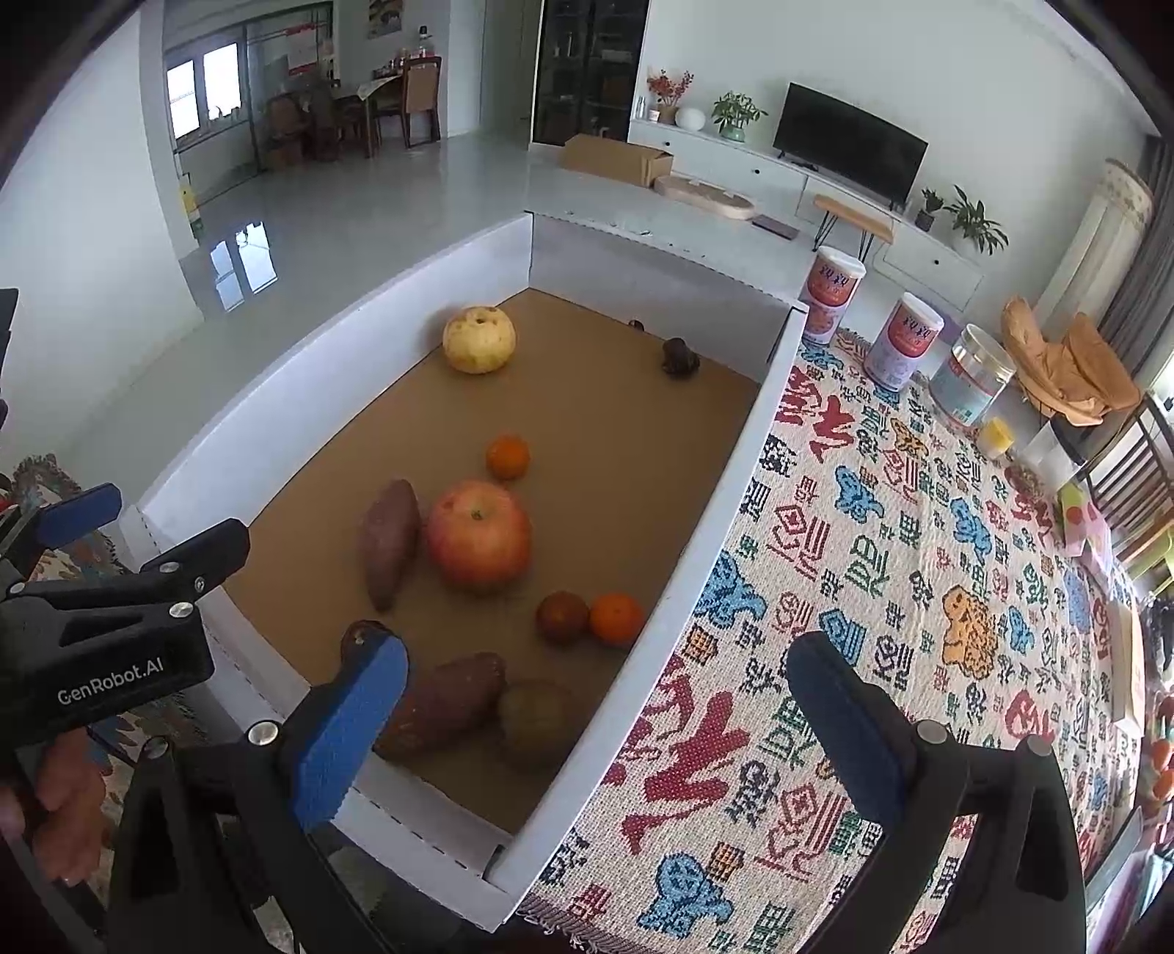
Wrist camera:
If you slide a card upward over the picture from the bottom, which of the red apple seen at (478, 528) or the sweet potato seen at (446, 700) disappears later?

the red apple

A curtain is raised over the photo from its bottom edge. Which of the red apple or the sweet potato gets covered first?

the sweet potato

